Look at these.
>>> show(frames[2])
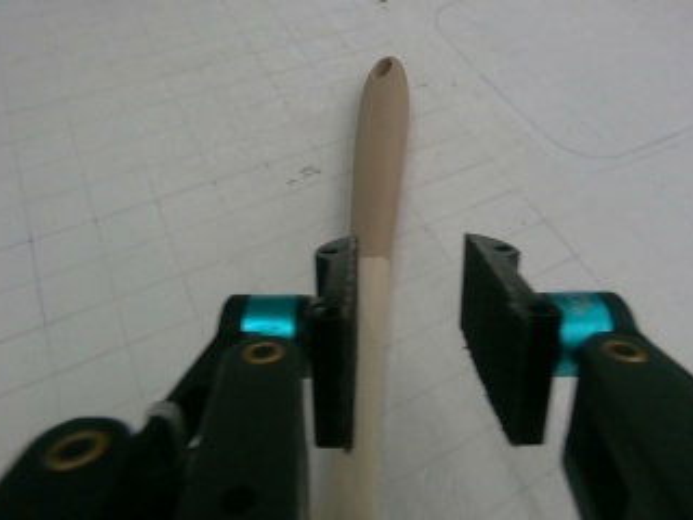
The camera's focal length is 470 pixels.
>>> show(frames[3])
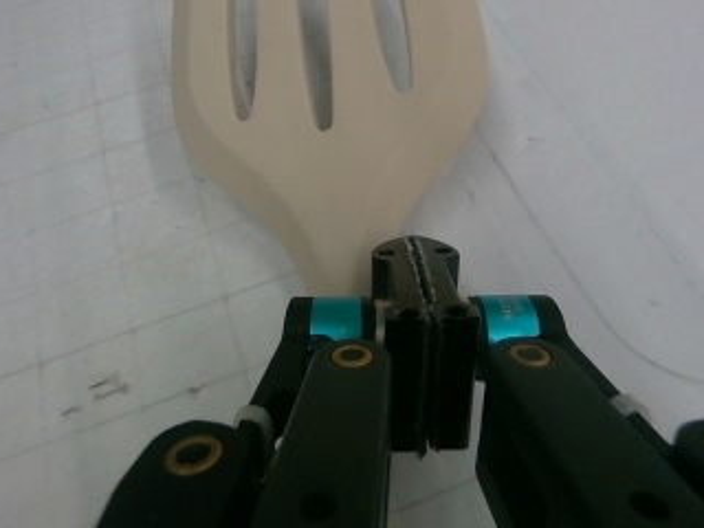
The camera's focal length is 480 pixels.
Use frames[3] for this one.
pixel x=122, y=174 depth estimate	13.4 centimeters
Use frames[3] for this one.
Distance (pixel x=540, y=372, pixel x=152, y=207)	10.5 centimeters
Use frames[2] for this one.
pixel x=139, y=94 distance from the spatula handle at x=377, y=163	12.5 centimeters
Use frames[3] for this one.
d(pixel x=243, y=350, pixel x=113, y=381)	3.0 centimeters
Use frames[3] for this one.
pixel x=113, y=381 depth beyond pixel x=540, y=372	4.3 centimeters
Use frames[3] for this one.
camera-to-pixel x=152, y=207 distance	12.8 centimeters
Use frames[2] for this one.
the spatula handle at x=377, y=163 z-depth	19.3 centimeters
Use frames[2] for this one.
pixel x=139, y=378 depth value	15.2 centimeters
